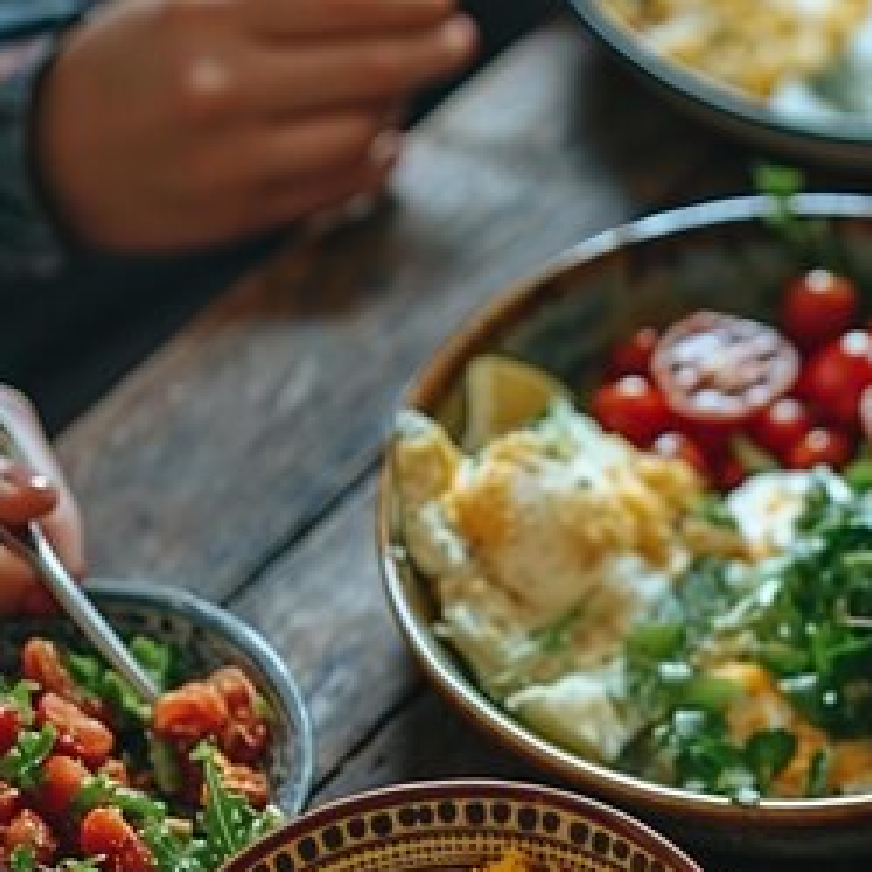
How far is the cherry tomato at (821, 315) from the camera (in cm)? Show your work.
Opposite edges: (813, 269), (813, 351)
Actual size ≈ 2.6 cm
Size in the image = 351 - 269 = 82 px
Focal length ≈ 3720 px
Distance from the camera = focal length × actual size / size in the image = 3720 × 2.6 / 82 = 118.0 cm
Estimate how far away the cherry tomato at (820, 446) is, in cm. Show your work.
Opposite edges: (789, 450), (853, 450)
Actual size ≈ 1.9 cm
Size in the image = 853 - 789 = 64 px
Distance from the camera = focal length × actual size / size in the image = 3720 × 1.9 / 64 = 110.4 cm
